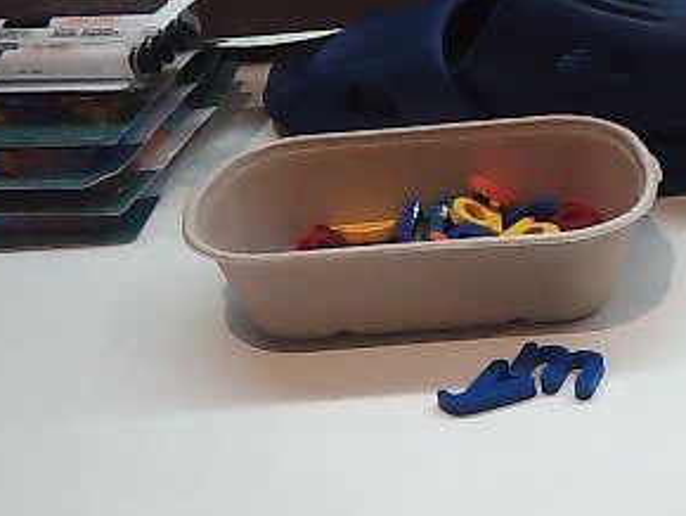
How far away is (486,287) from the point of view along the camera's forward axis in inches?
16.15

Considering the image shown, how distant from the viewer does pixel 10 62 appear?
1.927ft

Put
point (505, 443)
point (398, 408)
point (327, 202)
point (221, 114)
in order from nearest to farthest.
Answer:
1. point (505, 443)
2. point (398, 408)
3. point (327, 202)
4. point (221, 114)

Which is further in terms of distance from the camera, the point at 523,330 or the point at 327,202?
the point at 327,202

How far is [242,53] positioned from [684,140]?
342mm

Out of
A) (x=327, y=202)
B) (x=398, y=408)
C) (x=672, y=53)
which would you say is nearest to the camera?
(x=398, y=408)

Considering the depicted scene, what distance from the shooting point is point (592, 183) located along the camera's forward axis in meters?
0.47

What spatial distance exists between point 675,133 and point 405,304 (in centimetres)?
16.8

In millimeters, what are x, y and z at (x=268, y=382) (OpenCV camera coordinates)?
(-29, 49, 426)

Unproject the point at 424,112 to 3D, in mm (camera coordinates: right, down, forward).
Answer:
(41, -73, 549)

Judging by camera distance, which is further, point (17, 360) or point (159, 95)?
point (159, 95)

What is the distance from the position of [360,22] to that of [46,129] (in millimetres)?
175

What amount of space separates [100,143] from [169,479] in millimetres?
221

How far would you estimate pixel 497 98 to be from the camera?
1.720 feet

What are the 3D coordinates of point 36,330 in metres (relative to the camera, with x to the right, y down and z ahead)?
(-0.130, 0.032, 0.490)

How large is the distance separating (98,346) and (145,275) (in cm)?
5.8

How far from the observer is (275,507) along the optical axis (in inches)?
14.18

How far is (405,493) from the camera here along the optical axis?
0.36 m

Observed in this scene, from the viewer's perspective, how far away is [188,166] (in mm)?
623

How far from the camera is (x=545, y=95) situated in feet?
1.67

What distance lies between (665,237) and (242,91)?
32.9cm

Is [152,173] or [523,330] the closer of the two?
[523,330]

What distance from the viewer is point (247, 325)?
466mm
